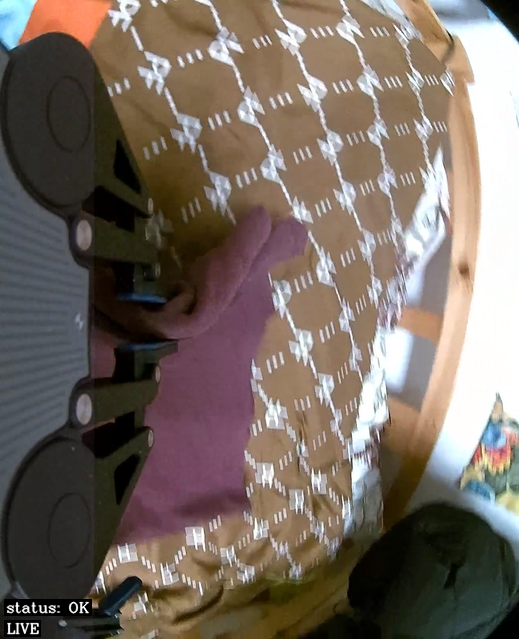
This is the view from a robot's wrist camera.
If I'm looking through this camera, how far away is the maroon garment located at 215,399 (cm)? 32.6 cm
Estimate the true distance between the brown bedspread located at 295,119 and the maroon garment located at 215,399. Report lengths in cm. 32.3 cm
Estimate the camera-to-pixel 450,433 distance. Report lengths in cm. 46.7 cm
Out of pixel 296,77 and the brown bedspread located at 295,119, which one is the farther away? The brown bedspread located at 295,119
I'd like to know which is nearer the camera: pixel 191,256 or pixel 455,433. Pixel 191,256
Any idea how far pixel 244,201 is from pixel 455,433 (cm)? 58.4 cm
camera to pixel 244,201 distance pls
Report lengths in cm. 29.9 cm
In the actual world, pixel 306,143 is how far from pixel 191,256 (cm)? 18.4 cm
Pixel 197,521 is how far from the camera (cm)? 31.4 cm
